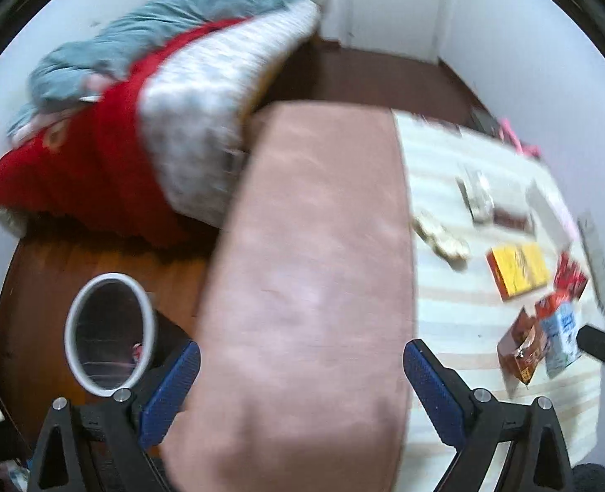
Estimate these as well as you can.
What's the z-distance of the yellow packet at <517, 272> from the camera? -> It's about 22.2 cm away.
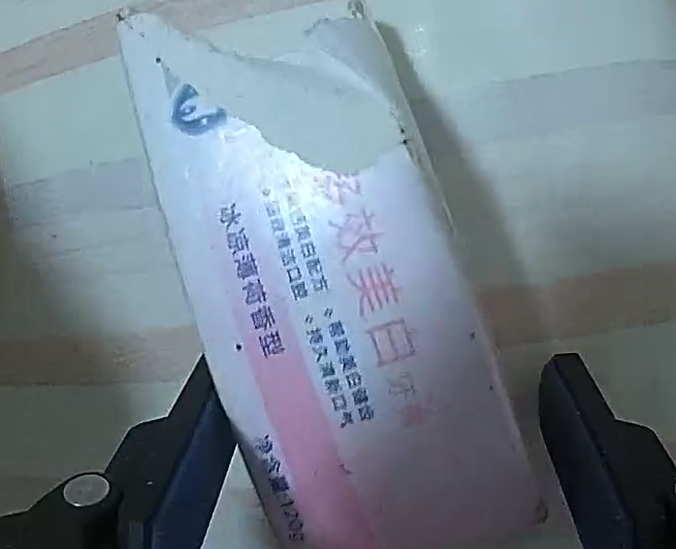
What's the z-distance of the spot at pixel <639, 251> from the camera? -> It's about 12.2 cm away.
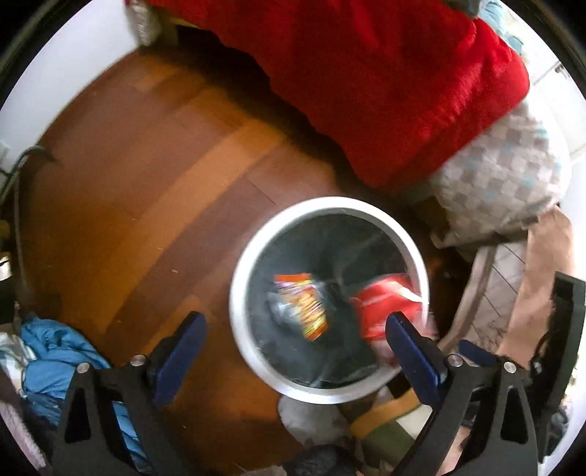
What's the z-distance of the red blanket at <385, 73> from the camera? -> It's about 26.9 cm away.
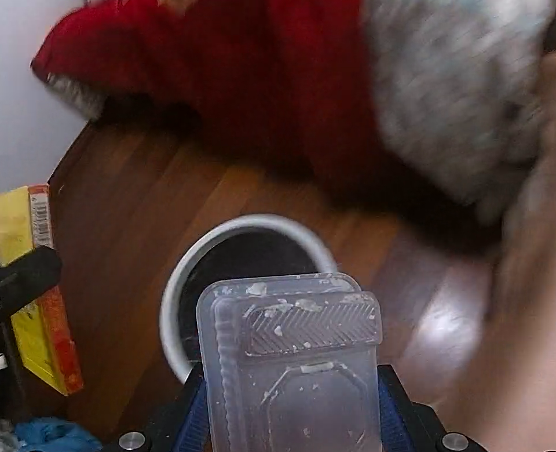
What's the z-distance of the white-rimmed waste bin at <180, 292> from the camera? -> It's about 49.1 cm away.
